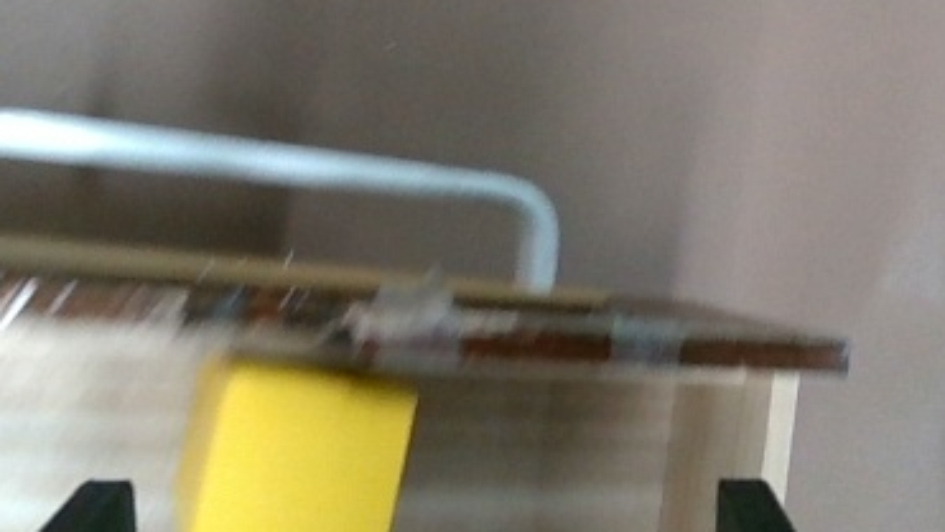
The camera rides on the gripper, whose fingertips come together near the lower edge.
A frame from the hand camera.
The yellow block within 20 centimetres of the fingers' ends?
yes

